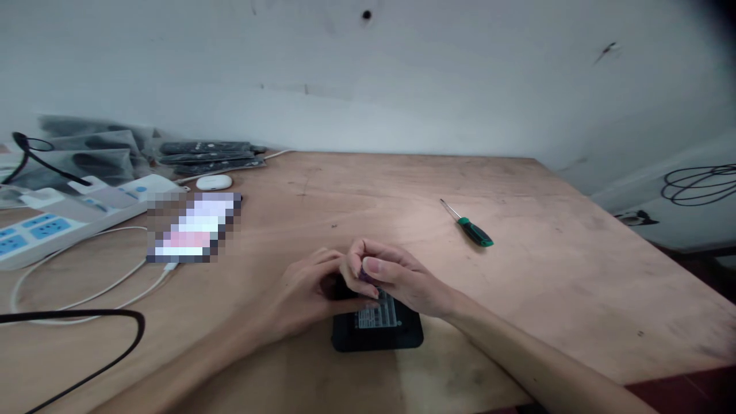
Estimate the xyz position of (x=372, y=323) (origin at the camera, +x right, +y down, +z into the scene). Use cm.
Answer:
(0.7, 18.9, 22.5)

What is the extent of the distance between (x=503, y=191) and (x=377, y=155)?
35.7 centimetres

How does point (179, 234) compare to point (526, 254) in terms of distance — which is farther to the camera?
point (526, 254)

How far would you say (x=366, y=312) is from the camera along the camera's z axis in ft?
0.759

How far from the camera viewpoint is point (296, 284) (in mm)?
202

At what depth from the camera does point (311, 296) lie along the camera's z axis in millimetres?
210

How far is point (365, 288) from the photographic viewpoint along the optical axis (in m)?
0.180

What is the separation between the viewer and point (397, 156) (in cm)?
52.7

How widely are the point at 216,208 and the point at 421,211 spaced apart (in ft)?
1.313

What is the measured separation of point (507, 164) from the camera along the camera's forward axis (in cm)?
57.0

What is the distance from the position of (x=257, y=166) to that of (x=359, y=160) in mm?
245

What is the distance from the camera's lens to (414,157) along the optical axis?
539 mm

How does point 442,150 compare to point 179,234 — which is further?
point 442,150

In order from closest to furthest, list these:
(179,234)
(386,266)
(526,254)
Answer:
(386,266) < (179,234) < (526,254)

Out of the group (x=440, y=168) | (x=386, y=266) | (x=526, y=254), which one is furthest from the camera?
(x=440, y=168)

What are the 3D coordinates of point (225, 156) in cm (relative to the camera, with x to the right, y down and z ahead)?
(-31.2, -15.1, 39.9)

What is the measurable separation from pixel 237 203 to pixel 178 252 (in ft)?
0.453

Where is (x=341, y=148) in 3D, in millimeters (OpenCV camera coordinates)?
(-68, -212, 487)

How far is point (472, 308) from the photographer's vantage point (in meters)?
0.191

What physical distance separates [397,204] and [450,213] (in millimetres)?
116

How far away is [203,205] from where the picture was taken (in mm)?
323

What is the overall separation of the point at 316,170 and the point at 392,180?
18.9 centimetres

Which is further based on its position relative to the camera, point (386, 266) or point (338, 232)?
point (338, 232)
